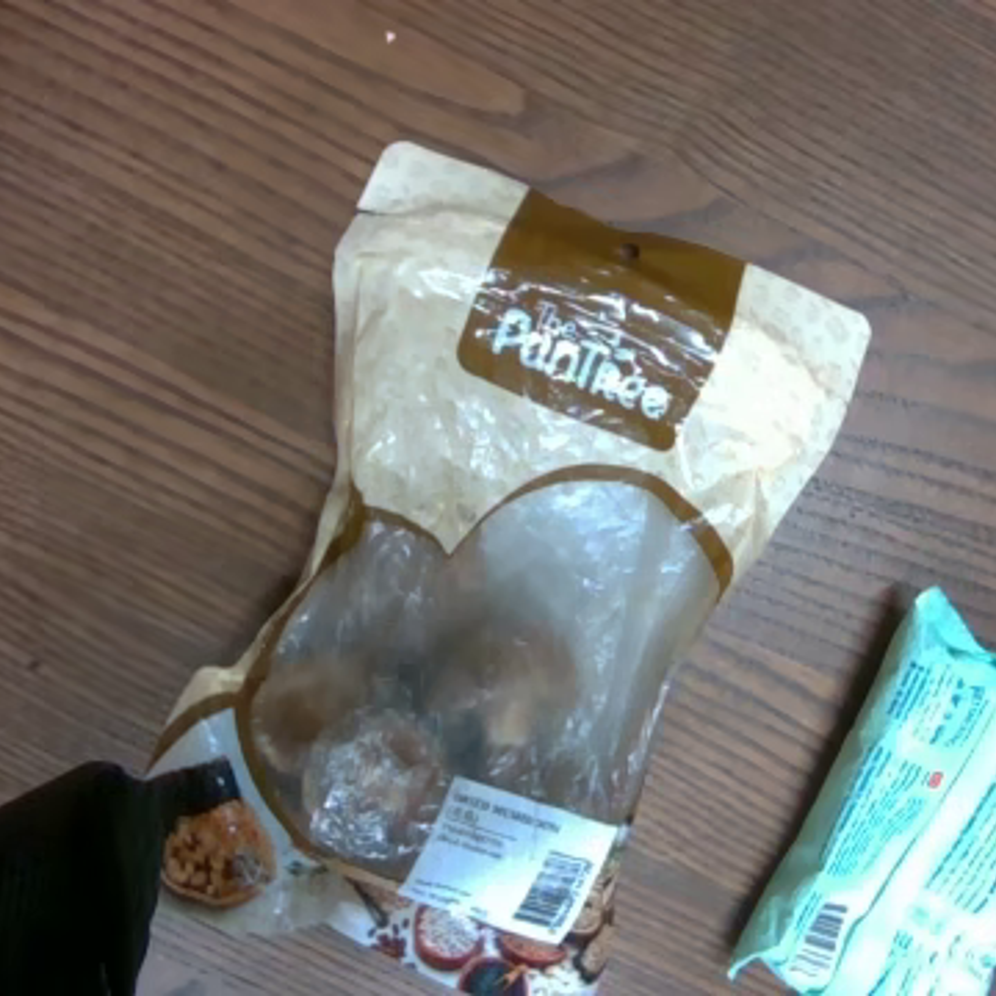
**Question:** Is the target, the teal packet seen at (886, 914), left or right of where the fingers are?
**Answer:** right

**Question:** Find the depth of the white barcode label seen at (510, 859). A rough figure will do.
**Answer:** roughly 236 millimetres

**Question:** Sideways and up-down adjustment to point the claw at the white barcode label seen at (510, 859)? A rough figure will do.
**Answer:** left by 17 millimetres, down by 117 millimetres

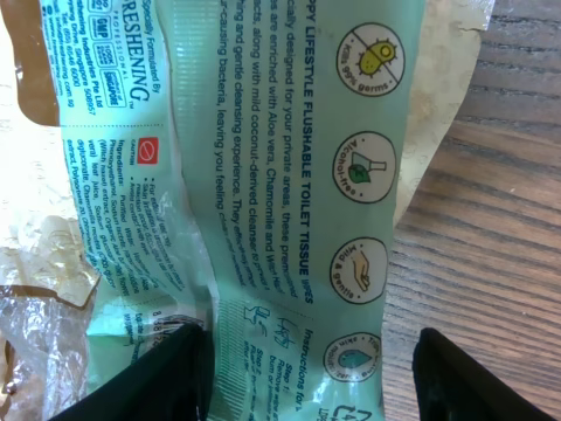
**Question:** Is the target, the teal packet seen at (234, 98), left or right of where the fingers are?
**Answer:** left

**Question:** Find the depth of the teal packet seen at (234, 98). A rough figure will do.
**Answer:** roughly 60 millimetres

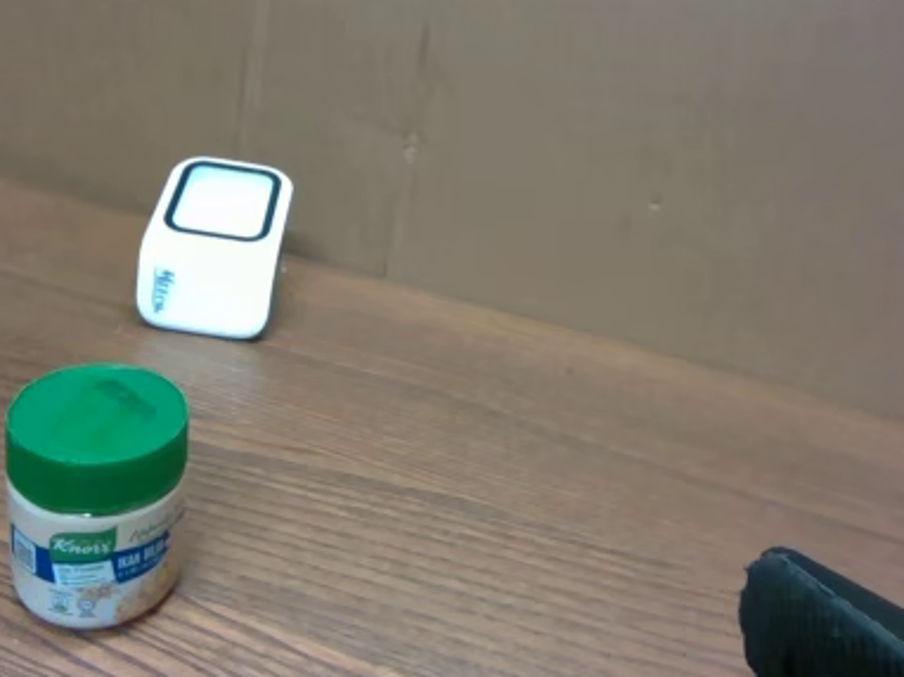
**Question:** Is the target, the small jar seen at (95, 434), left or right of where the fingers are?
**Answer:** left

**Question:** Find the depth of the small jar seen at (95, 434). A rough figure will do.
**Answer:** roughly 269 millimetres

